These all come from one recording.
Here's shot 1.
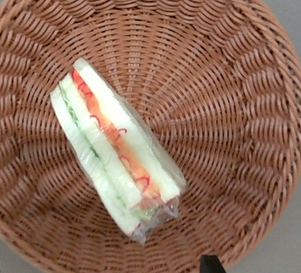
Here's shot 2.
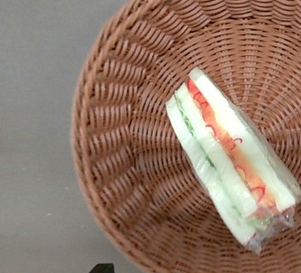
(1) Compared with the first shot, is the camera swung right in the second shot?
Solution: No
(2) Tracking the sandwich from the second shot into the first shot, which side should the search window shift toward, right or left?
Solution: Left
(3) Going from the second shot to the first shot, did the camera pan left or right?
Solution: Right
